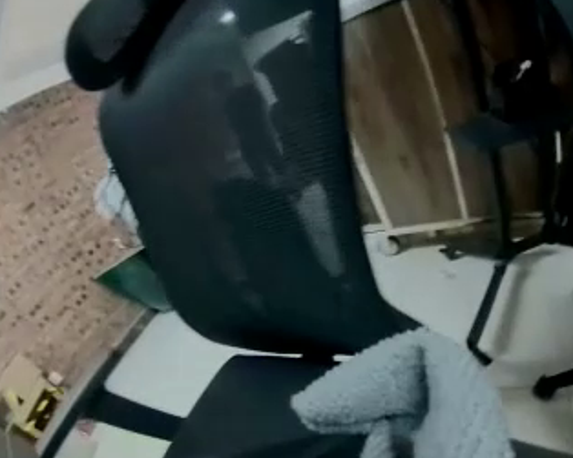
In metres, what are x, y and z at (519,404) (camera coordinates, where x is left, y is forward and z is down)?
(-0.540, 0.412, 0.424)

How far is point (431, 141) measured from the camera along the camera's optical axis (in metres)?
0.896

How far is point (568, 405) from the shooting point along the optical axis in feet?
1.049

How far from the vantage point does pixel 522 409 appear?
0.395 meters

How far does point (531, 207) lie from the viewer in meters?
0.715

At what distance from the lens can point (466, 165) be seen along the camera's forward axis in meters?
0.847

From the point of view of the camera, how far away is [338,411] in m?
0.074

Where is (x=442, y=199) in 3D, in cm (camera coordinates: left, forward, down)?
(-58.3, 95.7, -13.6)

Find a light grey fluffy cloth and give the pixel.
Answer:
(416, 447)

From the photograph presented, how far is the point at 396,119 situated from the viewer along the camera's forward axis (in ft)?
3.090

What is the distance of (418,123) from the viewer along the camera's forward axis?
0.897 m
